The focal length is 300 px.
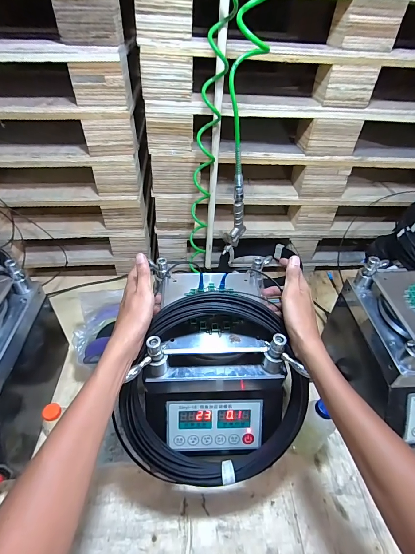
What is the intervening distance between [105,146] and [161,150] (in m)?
0.147

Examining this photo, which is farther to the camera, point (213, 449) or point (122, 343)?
point (213, 449)

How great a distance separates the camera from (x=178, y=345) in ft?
1.453

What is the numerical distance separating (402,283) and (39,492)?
2.011 feet

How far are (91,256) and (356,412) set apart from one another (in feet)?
3.197

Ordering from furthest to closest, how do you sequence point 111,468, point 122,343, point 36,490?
point 111,468 > point 122,343 > point 36,490

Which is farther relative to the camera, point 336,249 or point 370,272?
point 336,249

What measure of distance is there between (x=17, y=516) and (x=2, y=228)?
935 mm

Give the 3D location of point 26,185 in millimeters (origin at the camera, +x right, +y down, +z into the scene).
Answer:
(-565, -286, 934)

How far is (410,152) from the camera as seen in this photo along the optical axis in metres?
0.906

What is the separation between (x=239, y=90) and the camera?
1.053 meters

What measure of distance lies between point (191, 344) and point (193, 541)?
33.2cm

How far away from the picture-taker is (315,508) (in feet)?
1.724

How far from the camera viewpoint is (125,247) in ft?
3.359

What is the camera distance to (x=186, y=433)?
48.1 cm

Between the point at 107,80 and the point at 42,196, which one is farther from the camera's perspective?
the point at 42,196

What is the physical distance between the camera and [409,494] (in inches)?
11.33

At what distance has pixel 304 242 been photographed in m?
1.024

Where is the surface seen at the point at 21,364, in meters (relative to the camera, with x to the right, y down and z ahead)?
(-0.393, 0.184, 0.630)

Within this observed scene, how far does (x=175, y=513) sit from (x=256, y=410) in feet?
0.777

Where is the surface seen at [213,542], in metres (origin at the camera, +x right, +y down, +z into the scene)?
(0.009, 0.432, 0.488)

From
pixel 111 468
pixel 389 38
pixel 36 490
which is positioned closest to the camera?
pixel 36 490

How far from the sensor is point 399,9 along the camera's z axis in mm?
642
